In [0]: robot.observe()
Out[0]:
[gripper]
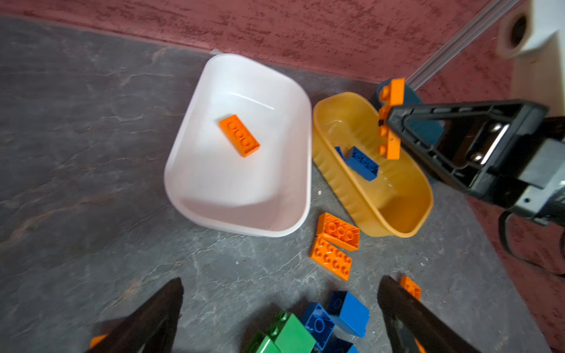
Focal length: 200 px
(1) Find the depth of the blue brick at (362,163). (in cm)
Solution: Roughly 37.7 centimetres
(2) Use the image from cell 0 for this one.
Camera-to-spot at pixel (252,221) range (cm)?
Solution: Roughly 27.2 centimetres
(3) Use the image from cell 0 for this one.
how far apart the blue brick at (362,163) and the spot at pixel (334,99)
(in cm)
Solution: Roughly 12.4 centimetres
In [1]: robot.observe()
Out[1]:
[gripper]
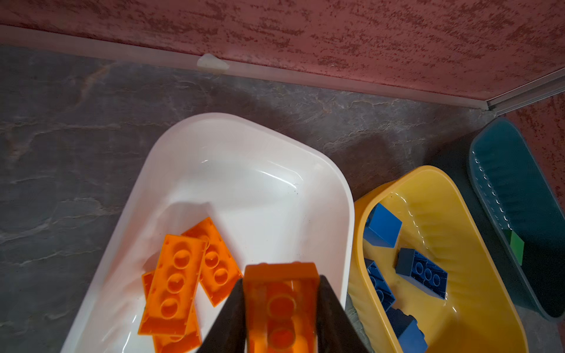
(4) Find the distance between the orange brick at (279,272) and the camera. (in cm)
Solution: Roughly 8.0 centimetres
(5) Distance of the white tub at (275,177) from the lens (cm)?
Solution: Roughly 21.6 centimetres
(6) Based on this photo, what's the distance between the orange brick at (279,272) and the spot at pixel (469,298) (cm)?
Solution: Roughly 31.9 centimetres
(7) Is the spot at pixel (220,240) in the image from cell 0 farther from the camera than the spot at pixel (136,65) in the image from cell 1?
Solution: Yes
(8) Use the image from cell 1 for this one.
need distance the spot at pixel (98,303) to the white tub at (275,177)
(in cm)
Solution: Roughly 15.6 centimetres
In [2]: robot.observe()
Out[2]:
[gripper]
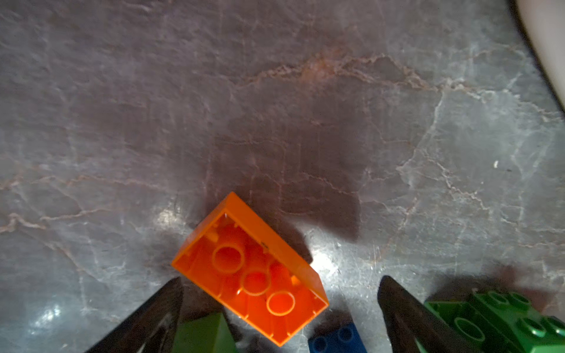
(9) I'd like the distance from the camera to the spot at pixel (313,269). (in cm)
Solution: Roughly 11.0 centimetres
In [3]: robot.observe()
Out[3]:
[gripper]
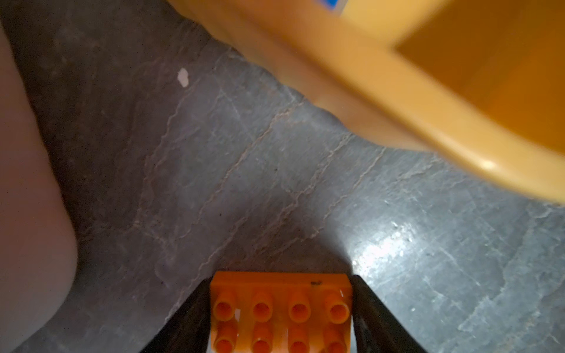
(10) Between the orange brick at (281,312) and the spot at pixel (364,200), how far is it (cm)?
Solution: Roughly 5.9 centimetres
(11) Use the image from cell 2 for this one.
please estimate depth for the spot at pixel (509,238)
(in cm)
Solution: Roughly 12.1 centimetres
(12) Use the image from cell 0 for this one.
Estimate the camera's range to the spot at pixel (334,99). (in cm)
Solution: Roughly 36.0 centimetres
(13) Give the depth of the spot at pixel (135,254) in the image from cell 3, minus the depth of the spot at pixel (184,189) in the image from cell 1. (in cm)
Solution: -8.7 centimetres
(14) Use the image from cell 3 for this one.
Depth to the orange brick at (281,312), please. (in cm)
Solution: Roughly 8.5 centimetres
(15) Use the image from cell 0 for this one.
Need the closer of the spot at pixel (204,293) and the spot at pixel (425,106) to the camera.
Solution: The spot at pixel (425,106)
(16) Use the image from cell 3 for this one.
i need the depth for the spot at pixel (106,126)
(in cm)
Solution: Roughly 9.4 centimetres
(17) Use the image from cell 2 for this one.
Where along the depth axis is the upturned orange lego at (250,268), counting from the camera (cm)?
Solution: Roughly 8.7 centimetres
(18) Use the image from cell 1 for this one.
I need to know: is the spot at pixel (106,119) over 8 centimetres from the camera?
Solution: Yes
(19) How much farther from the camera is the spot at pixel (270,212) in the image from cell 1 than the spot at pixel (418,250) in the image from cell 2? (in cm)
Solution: 9.3 centimetres
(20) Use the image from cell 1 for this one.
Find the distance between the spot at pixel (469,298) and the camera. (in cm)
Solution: Roughly 25.4 centimetres
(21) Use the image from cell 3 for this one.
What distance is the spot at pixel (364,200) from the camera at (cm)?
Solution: Roughly 9.3 centimetres
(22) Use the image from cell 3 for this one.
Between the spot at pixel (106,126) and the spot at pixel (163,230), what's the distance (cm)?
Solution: Roughly 5.4 centimetres
